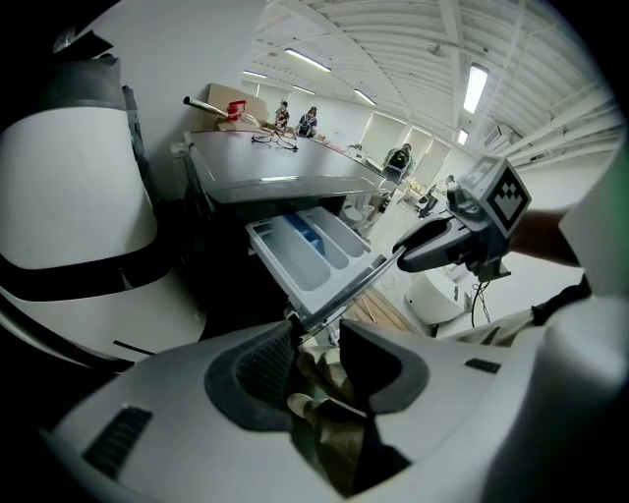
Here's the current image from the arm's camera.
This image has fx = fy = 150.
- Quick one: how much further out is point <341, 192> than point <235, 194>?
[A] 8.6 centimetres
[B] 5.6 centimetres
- [A] 8.6 centimetres
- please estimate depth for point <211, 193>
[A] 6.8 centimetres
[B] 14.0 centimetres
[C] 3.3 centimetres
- [B] 14.0 centimetres
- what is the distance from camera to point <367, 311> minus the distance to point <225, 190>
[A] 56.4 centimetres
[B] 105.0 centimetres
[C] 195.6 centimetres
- [B] 105.0 centimetres
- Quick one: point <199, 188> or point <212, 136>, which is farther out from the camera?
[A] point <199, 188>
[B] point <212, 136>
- [B] point <212, 136>
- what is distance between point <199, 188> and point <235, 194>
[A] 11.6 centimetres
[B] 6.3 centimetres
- [B] 6.3 centimetres
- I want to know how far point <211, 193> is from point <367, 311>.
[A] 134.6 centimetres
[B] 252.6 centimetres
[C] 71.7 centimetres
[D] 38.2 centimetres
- [A] 134.6 centimetres
